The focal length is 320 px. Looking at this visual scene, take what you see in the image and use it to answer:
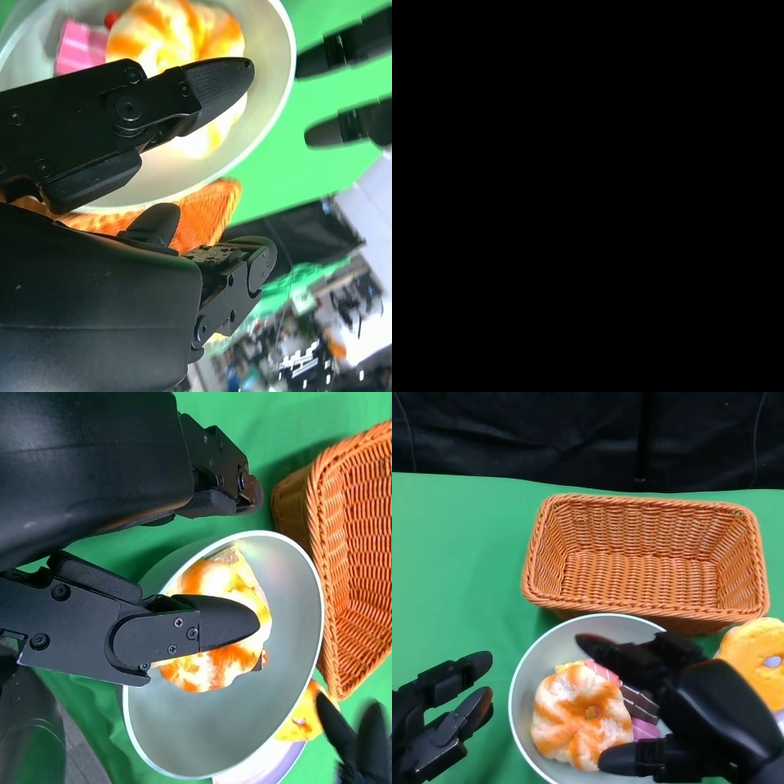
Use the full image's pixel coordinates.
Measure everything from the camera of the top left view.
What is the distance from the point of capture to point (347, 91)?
49.0 centimetres

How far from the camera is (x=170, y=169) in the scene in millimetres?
322

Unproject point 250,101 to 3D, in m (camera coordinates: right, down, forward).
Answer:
(0.049, -0.086, 0.284)

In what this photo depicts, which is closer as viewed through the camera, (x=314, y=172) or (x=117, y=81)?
(x=117, y=81)

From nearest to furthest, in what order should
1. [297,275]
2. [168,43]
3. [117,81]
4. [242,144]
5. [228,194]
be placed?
[117,81] → [168,43] → [242,144] → [228,194] → [297,275]

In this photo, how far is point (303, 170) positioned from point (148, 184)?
0.474 m

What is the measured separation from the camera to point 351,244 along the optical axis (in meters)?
1.399

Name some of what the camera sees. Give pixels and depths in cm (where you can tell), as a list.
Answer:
- cake (184, 32)
- bowl (266, 49): 24.5 cm

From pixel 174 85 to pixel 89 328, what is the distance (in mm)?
65

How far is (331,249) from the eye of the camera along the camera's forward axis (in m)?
1.373

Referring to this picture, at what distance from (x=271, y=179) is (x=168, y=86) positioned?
58.6 cm

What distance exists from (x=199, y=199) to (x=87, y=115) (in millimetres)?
378

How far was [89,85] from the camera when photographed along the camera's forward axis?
79 millimetres

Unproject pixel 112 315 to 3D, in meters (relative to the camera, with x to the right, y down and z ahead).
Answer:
(-0.016, 0.023, 0.061)

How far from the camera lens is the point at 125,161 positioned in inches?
3.21

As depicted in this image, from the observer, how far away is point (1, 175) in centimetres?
6.5

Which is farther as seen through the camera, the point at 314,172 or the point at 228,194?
the point at 314,172

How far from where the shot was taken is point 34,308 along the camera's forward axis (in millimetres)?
51
